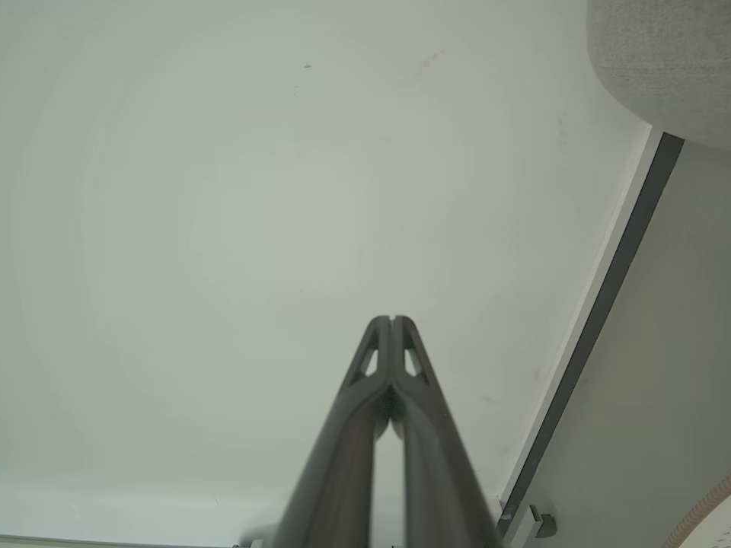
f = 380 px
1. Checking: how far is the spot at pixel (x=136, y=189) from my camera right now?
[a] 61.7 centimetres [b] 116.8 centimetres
a
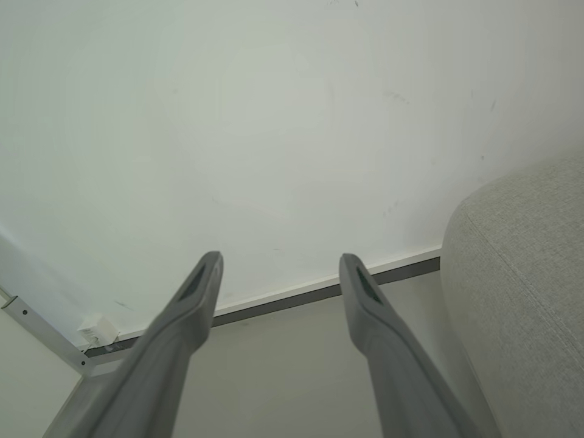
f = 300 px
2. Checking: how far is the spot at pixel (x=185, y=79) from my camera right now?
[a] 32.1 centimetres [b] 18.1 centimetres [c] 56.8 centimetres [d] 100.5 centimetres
c
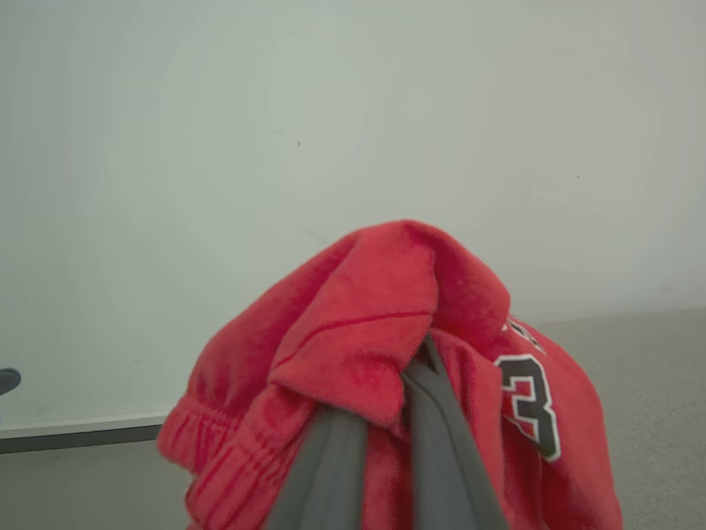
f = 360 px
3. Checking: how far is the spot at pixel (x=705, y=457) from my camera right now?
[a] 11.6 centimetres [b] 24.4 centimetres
b
